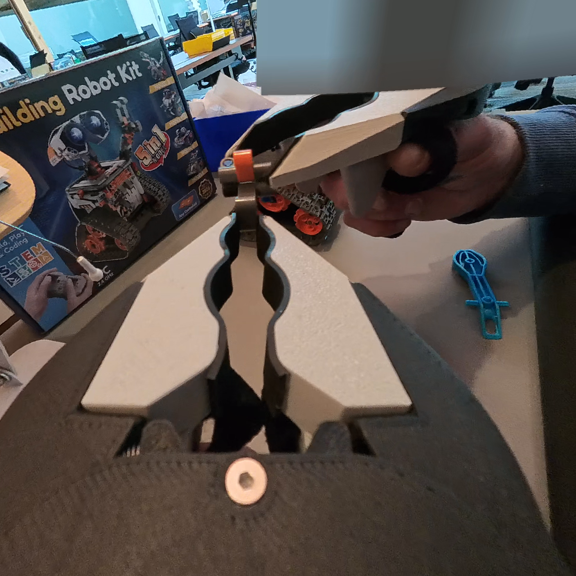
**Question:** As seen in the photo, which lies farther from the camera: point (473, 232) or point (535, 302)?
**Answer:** point (473, 232)

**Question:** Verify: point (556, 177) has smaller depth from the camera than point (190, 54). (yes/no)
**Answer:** yes

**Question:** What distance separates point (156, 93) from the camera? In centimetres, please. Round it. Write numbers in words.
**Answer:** thirty-eight centimetres

